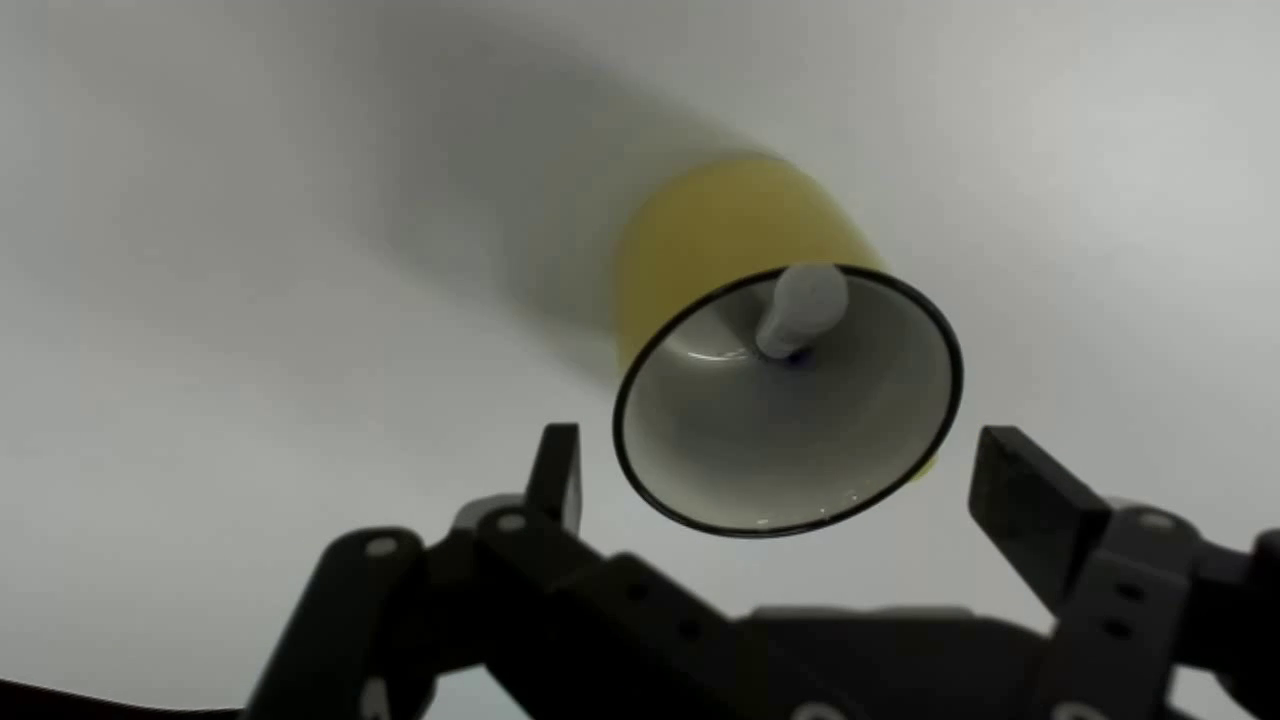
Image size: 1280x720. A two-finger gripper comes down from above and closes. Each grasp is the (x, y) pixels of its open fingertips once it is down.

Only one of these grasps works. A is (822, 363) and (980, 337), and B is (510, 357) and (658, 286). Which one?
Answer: A

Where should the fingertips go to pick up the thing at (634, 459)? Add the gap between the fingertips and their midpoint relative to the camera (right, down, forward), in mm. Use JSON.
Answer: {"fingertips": [[819, 296], [942, 237]], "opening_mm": 36, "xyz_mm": [66, -27, 206]}

